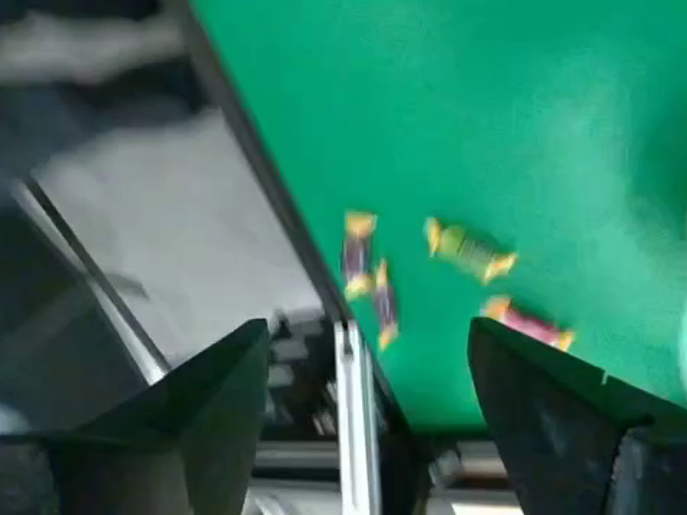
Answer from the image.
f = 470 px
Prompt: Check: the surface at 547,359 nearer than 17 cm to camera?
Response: yes

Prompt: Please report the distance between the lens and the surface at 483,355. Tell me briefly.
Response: The depth is 9.8 cm.

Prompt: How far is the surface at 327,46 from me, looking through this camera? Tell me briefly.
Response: Estimated at 24.2 cm.

